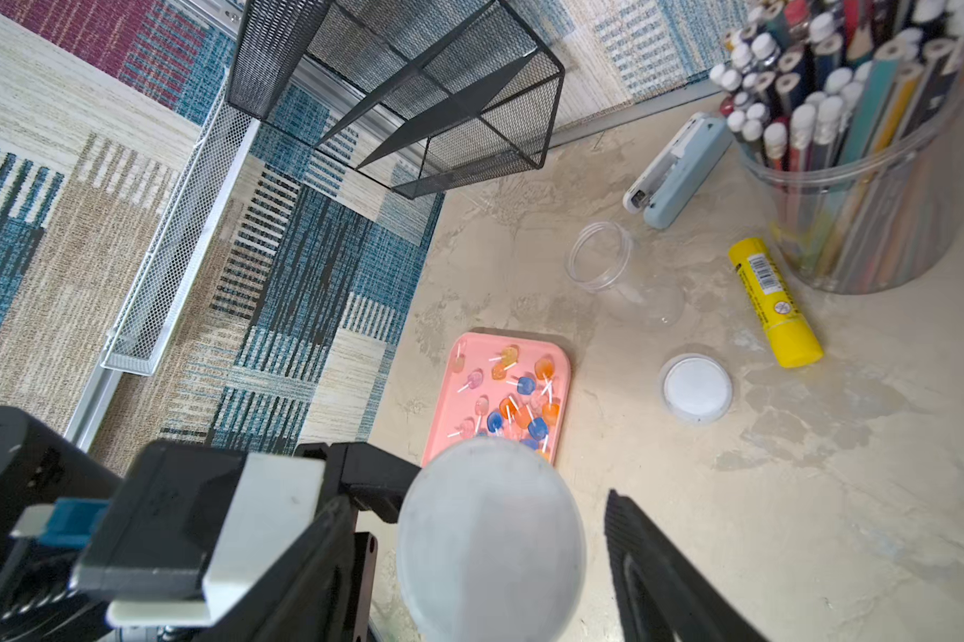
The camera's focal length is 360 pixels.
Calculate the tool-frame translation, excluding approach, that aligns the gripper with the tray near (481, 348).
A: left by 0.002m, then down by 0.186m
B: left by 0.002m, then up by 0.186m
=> A
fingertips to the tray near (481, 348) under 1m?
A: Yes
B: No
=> A
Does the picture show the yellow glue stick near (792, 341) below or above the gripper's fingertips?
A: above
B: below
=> A
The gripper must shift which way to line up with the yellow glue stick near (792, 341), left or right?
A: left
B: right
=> B
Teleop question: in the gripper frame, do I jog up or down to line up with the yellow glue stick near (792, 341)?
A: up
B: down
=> B
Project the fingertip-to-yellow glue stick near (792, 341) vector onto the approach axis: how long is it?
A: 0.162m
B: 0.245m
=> A
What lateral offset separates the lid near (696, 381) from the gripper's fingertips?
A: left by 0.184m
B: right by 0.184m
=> B
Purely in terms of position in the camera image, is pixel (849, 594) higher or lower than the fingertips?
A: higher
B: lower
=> B
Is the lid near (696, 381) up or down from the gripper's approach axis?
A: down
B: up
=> A
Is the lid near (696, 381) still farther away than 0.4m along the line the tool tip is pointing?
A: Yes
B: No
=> B
